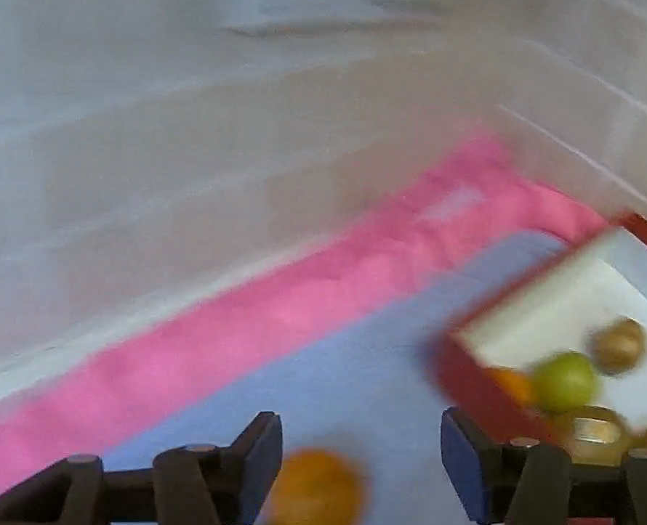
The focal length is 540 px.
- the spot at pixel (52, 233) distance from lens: 11 inches
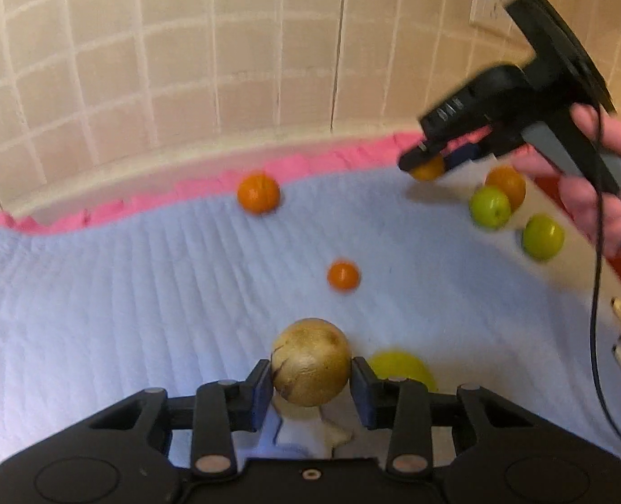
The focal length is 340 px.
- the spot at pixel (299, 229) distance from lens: 12 inches
